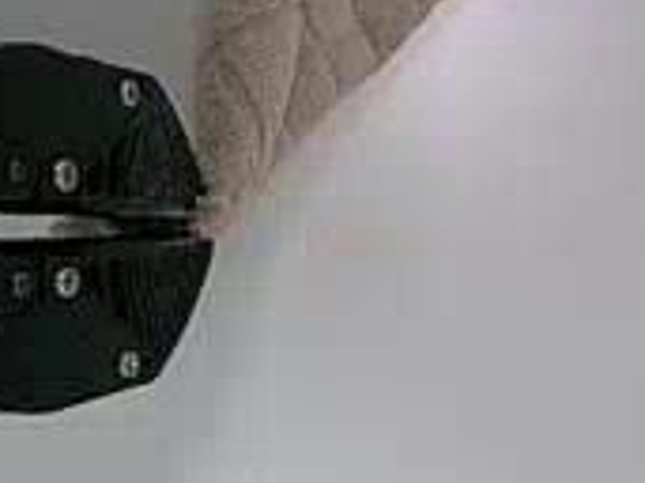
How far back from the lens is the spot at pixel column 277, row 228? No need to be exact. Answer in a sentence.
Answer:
It's 12 inches away.
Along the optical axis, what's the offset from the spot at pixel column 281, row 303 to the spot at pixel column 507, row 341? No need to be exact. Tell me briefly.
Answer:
About 2 inches.
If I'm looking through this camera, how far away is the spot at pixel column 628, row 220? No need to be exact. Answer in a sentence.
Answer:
I'd say 16 inches.
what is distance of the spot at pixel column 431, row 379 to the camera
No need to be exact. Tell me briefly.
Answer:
Somewhere near 13 inches.
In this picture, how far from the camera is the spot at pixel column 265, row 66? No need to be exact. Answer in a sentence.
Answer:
The spot at pixel column 265, row 66 sits about 11 inches away.
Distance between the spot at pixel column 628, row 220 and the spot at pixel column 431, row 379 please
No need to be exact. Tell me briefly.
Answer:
About 6 inches, straight-line.
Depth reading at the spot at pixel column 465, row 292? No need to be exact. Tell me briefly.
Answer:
Somewhere near 13 inches.
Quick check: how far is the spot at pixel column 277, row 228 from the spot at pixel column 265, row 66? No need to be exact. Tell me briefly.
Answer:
~2 inches
